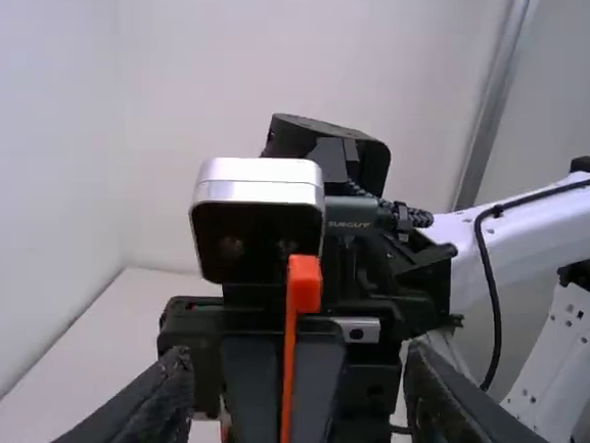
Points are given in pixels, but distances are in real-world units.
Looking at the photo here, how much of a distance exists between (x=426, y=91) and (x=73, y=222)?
0.764 meters

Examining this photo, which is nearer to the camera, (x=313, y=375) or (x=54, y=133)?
(x=313, y=375)

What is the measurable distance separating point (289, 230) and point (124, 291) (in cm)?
90.1

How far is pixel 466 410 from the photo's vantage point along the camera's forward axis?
6.2 cm

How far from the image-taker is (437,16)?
2.579 ft

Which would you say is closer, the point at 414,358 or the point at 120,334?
the point at 414,358

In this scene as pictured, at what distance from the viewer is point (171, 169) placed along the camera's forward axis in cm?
93.3

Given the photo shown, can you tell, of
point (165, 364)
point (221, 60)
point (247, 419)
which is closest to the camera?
point (165, 364)

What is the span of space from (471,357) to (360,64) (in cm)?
65.8

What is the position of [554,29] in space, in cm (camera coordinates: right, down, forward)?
(50.0, -37.0, 75.5)

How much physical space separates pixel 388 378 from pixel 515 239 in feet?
0.585

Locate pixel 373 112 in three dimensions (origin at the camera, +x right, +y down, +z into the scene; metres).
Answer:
(0.170, -0.237, 0.859)

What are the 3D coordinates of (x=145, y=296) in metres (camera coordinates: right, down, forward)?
(-0.342, 0.171, 0.917)

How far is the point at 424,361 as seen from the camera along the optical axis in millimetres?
80

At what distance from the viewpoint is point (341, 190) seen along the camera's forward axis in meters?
0.137

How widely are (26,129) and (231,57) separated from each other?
416mm

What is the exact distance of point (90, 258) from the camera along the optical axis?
0.855 m

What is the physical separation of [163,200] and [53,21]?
42.8 centimetres

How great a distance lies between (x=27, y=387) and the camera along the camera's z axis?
2.108 ft

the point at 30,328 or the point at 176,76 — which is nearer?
the point at 30,328

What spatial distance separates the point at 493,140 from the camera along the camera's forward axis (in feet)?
2.736

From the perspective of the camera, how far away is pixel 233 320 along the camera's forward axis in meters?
0.159

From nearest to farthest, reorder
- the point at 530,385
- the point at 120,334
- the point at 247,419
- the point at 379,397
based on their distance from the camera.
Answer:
the point at 247,419 < the point at 379,397 < the point at 530,385 < the point at 120,334
